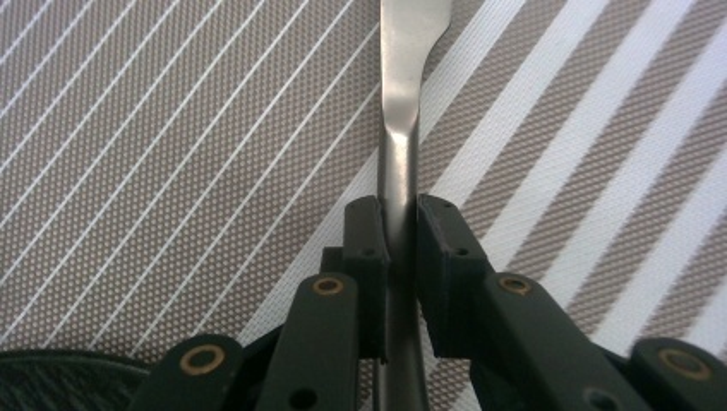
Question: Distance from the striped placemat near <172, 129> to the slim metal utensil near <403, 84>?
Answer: Estimated: 82mm.

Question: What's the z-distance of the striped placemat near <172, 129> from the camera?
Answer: It's roughly 127mm from the lens.

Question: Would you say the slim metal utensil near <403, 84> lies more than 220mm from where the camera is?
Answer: no

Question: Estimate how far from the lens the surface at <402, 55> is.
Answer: I'd estimate 97mm.

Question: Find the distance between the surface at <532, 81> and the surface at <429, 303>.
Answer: 86mm

